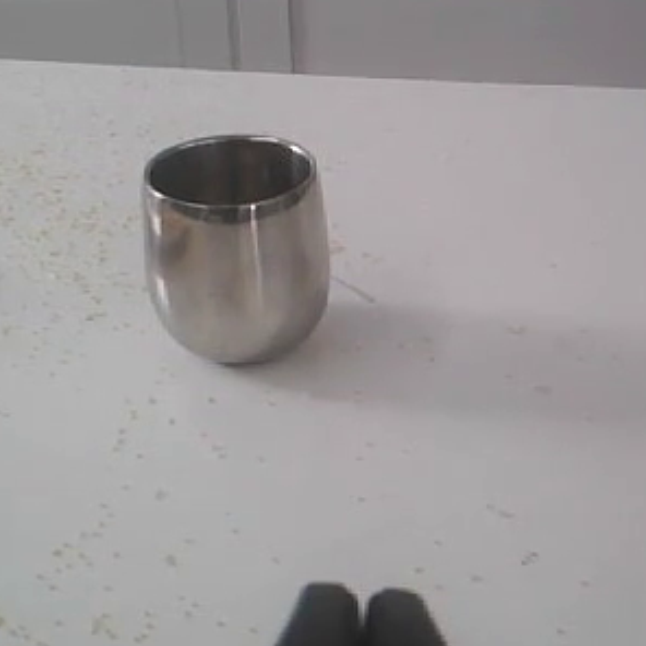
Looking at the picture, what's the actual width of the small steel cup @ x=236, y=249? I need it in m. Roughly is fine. ~0.08 metres
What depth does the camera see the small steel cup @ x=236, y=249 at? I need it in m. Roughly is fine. ~0.42 metres
